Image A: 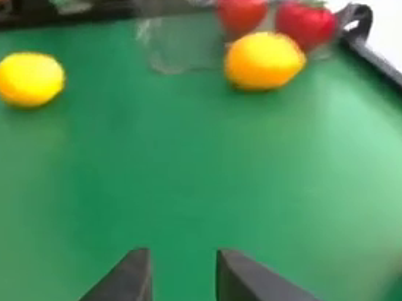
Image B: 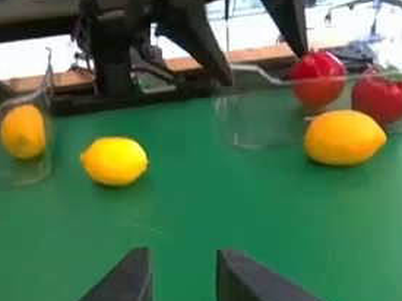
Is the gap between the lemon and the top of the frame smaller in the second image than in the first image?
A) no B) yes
A) no
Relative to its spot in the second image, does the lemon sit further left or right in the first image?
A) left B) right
B) right
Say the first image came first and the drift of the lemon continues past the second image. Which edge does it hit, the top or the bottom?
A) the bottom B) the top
A) the bottom
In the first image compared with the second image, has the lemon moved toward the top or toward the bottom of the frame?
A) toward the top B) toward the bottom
A) toward the top
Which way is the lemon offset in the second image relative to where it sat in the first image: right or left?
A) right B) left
B) left
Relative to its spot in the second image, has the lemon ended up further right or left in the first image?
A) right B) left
A) right
